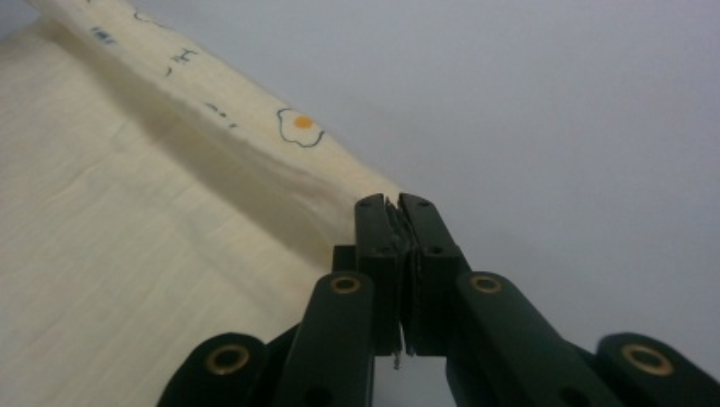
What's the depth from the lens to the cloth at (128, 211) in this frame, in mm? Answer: The cloth at (128, 211) sits about 172 mm away.
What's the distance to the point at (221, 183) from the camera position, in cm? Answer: Roughly 17.6 cm.
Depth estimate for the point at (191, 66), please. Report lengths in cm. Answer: 18.1 cm from the camera.
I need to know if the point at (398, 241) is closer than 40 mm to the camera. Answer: no
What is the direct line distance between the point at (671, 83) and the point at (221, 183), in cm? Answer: roughly 23.4 cm
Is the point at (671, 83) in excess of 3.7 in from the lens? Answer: yes
